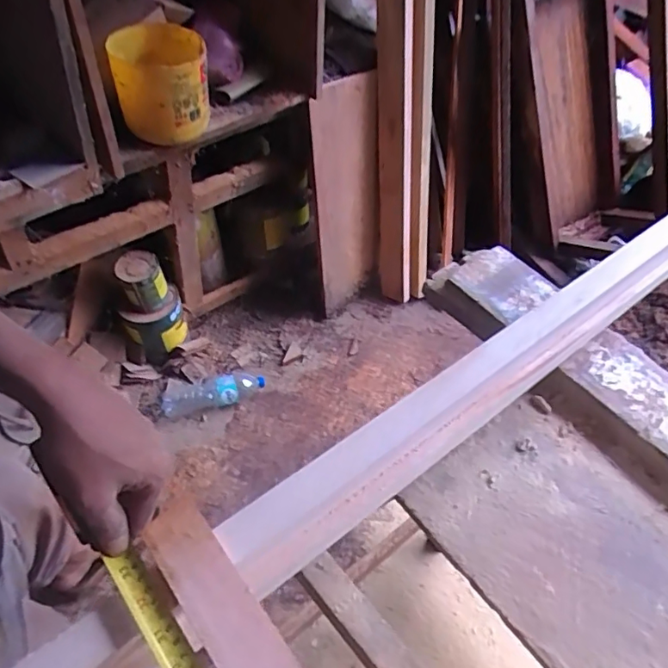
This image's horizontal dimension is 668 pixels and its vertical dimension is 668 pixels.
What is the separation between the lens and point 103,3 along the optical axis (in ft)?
3.518

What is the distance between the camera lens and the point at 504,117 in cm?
152.2

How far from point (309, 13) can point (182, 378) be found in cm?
101.4

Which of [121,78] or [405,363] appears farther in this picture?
[405,363]

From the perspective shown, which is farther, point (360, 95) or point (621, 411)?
point (360, 95)

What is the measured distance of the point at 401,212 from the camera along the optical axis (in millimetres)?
1686

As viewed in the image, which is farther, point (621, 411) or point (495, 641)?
point (495, 641)

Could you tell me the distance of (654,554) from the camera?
55.9 cm

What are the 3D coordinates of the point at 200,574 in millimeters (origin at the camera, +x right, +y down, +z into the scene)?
(-95, 171, 384)

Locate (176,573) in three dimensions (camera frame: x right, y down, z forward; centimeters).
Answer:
(-11.1, 17.0, 38.3)

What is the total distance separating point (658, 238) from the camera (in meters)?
0.739

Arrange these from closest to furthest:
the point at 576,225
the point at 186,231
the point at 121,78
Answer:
1. the point at 121,78
2. the point at 186,231
3. the point at 576,225

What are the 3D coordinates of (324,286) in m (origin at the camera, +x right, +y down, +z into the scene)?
(-0.032, -0.152, 1.724)

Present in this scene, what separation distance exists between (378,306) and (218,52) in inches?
38.53

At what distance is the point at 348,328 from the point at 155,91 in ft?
3.404

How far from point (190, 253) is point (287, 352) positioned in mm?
445

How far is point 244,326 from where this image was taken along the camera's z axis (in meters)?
1.785

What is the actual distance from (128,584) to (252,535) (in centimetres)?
10.7

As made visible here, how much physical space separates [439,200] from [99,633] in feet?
6.234

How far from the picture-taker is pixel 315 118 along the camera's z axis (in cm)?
128.5

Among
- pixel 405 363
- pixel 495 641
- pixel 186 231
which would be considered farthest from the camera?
pixel 405 363

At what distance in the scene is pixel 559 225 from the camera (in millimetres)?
2140

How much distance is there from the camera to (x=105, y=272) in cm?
146.8
